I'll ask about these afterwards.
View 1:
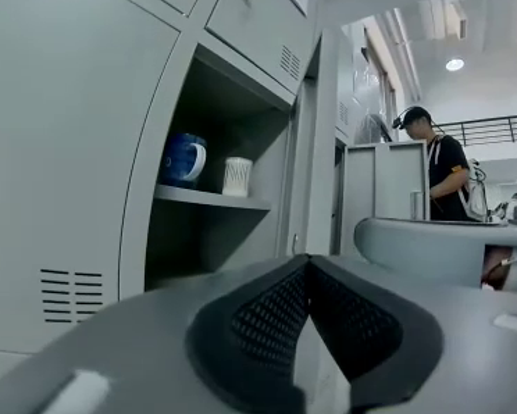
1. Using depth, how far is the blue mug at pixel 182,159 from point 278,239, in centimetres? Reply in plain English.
About 25.2 centimeters apart.
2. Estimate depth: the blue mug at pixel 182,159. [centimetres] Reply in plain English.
34.6 centimeters or so.
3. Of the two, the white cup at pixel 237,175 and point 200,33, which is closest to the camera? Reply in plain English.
Should be point 200,33.
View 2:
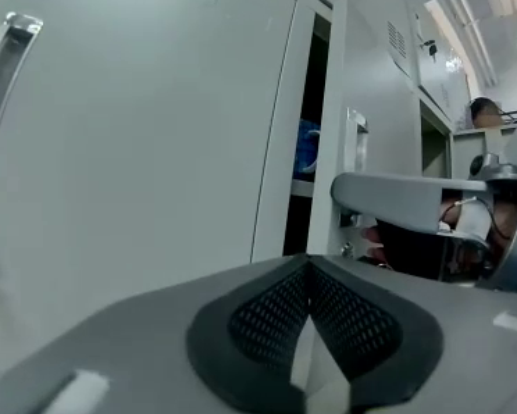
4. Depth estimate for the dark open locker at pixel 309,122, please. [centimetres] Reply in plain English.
Estimated at 26.6 centimeters.
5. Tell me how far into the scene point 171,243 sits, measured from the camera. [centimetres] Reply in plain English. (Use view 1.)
Close to 68.3 centimeters.
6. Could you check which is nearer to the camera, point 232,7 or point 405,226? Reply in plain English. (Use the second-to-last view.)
Point 405,226, it seems.
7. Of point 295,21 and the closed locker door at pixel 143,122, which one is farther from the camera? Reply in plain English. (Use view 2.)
That's point 295,21.
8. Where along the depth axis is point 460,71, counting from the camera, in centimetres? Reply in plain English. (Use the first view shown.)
About 301.0 centimeters from the camera.
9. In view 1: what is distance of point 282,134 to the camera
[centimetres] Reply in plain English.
That's 45.1 centimeters.
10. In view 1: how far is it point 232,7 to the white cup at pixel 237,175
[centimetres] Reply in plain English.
About 32.0 centimeters apart.
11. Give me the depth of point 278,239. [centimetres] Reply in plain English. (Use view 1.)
Around 46.1 centimeters.
